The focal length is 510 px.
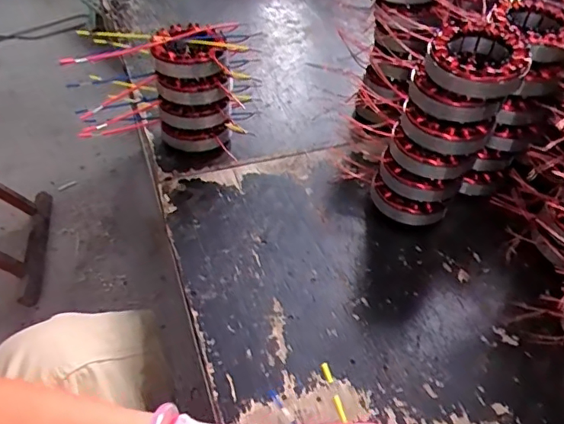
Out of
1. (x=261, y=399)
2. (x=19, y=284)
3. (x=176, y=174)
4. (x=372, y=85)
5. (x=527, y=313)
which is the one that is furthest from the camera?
(x=19, y=284)

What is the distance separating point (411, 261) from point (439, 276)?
3.1 centimetres

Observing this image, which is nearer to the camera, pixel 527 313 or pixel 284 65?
pixel 527 313

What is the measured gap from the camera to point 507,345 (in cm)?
46.0

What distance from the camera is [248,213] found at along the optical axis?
568 mm

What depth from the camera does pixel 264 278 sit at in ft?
1.643

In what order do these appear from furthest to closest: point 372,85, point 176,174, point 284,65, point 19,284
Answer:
point 19,284 > point 284,65 > point 372,85 > point 176,174

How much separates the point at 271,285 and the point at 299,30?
22.97 inches

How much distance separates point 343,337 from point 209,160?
0.960 feet

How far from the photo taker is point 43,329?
1.508 feet

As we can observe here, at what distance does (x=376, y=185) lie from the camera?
1.863ft

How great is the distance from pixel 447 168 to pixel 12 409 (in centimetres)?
41.1

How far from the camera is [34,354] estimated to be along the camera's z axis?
17.33 inches

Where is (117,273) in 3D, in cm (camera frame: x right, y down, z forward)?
(-40.3, 15.1, 125.4)

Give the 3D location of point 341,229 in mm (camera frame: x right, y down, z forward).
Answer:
(65, 19, 558)

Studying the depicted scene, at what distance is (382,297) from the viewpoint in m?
0.491

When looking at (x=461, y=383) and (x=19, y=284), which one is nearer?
(x=461, y=383)

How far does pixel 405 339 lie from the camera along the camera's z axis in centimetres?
45.8

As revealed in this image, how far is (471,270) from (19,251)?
1.079 meters

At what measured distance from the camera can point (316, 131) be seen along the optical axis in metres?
0.694

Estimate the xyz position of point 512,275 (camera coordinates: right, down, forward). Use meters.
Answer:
(0.233, 0.064, 0.515)

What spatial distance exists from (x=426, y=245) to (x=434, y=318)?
0.090 meters

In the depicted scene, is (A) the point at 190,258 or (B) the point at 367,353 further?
(A) the point at 190,258
